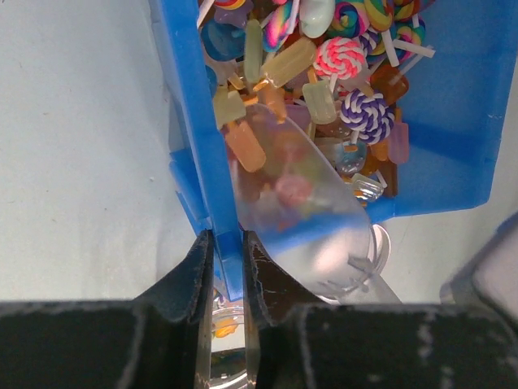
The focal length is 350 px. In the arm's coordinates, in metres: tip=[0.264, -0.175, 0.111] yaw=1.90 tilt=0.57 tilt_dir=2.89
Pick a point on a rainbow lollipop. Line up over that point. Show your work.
Rainbow lollipop: at (349, 24)
Where the gripper would land: (230, 237)
Gap right in the image ~ 0.072 m
Gap up in the image ~ 0.084 m
Image right, in the arm's axes = (cos(yaw), sin(yaw)) = (cos(1.90), sin(1.90)) = (-0.323, 0.946)
Image up, in the arm's axes = (-sin(yaw), cos(yaw)) = (-0.946, -0.323)
Move = gap right * image right + gap up * image up = 0.072 * (-0.323, 0.946) + 0.084 * (-0.946, -0.323) = (-0.103, 0.041) m
Target = tip + move = (0.264, -0.175) + (-0.103, 0.041) = (0.161, -0.134) m
Distance to move = sqrt((-0.103)**2 + 0.041**2) = 0.111 m
Lined up before moving (within 0.02 m)? 0.111 >= 0.02, so no
